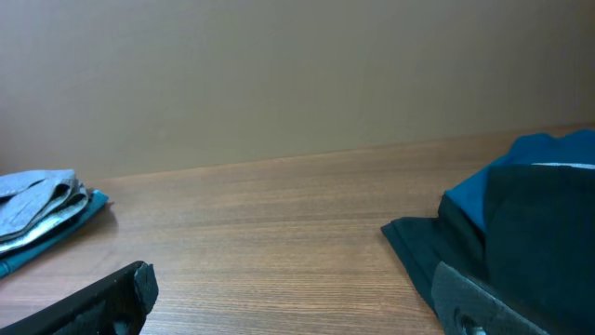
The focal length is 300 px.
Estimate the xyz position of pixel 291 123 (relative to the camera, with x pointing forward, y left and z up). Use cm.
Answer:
(61.1, 0.7, 8.7)

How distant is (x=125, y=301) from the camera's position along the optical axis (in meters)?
0.080

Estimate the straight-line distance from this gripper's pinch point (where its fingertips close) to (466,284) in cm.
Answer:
4.8

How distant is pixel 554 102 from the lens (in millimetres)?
504

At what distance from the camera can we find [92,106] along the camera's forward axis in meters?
0.682

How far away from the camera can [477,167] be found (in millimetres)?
461

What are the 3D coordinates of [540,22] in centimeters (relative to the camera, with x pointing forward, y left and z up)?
(45.5, -37.5, 21.9)

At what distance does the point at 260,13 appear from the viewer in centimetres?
52.3

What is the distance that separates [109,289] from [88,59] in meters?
0.720

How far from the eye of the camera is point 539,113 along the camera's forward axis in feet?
1.693

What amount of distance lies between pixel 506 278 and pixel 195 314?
304 millimetres

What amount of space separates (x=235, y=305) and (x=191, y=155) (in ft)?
1.461

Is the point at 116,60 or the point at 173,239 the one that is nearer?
the point at 173,239

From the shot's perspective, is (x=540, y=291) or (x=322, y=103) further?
(x=322, y=103)

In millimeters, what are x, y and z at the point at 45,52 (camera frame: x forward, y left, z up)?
(636, 532, 243)

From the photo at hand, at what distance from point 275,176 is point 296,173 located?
4.0cm

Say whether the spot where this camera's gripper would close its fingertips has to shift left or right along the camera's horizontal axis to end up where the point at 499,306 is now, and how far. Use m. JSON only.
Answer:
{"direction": "right", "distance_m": 0.046}

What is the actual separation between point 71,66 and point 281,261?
2.073 ft

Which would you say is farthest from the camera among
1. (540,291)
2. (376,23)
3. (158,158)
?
(158,158)

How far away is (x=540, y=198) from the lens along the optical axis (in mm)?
320

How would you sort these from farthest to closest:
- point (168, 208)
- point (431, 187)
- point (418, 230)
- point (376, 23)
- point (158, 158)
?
point (158, 158), point (168, 208), point (376, 23), point (431, 187), point (418, 230)

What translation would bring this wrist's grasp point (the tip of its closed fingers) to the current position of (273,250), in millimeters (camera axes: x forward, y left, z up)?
(294, 27, -74)

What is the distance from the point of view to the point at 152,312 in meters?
0.337

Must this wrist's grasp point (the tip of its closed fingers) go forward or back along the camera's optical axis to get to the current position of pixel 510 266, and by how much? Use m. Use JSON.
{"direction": "forward", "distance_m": 0.174}

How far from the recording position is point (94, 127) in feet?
2.323

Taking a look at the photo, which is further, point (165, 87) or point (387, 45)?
point (165, 87)

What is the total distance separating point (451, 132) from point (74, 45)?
0.771 metres
